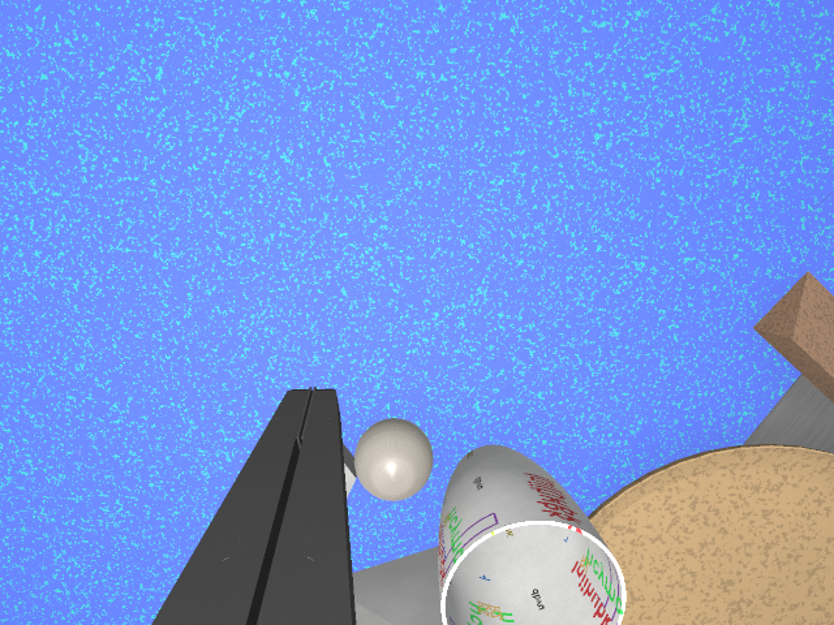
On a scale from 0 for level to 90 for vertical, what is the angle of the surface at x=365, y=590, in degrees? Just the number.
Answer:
90
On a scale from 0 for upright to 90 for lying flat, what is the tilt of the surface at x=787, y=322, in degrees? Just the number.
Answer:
0
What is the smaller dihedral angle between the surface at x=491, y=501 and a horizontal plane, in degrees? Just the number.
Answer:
88
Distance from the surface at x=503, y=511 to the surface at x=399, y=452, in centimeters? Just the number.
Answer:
6.2
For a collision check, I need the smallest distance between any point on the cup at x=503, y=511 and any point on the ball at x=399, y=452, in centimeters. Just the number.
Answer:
1.1
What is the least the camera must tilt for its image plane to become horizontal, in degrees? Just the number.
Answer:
10
